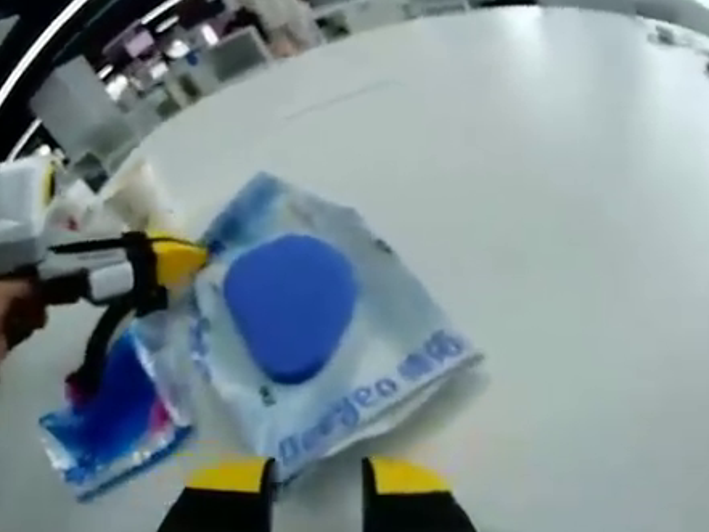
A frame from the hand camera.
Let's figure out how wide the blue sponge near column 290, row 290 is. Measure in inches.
2.8in

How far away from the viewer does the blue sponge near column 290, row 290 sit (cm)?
19.3cm

